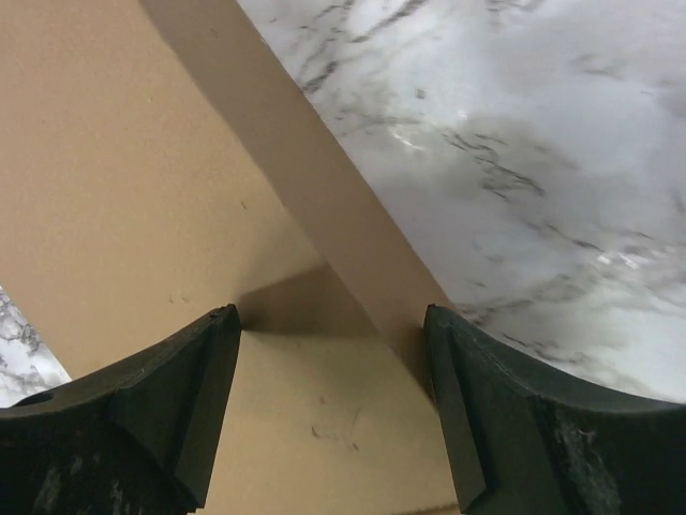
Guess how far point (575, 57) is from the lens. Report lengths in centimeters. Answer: Roughly 13.6 centimeters.
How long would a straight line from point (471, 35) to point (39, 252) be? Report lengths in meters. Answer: ~0.207 meters
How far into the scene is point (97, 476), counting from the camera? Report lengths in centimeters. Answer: Point (97, 476) sits about 6.7 centimeters away.
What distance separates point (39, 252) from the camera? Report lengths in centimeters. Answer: Its depth is about 19.4 centimeters.
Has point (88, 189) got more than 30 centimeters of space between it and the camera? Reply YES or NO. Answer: NO
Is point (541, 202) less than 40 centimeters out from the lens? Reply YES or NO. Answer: YES
